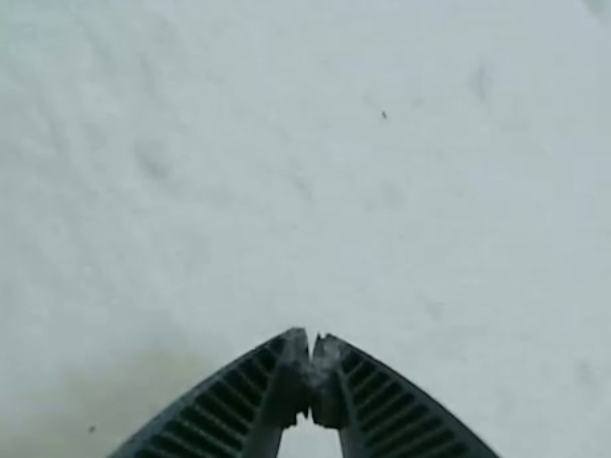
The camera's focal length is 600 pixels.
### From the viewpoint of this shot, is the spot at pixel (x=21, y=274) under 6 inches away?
No.

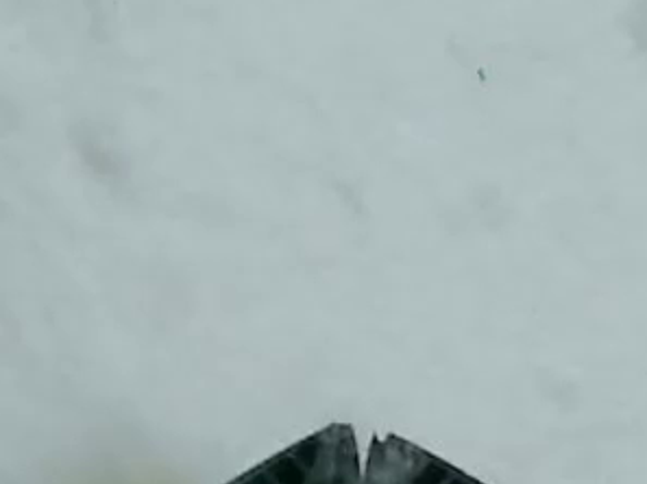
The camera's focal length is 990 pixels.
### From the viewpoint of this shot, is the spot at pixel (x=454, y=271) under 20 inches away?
Yes.

